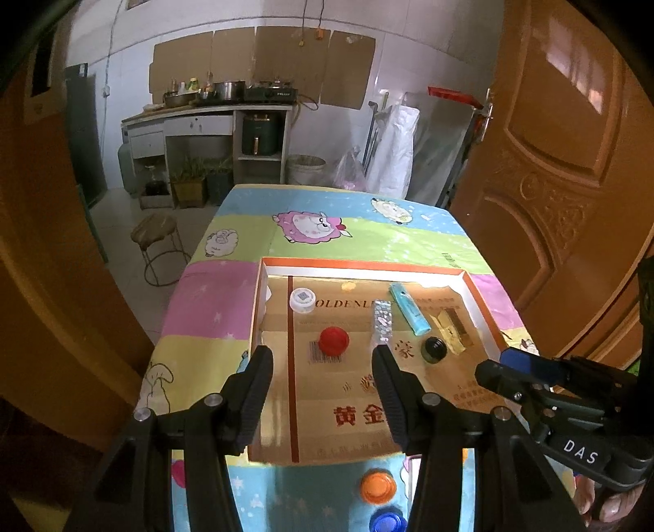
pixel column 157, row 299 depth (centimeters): 102.0
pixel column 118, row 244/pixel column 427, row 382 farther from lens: pixel column 118, row 244
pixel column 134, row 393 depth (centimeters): 17.6
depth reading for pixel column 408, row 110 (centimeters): 101.2
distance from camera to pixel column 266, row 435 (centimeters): 18.6
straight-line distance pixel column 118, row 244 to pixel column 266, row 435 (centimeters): 172.3
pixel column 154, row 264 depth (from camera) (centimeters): 115.3
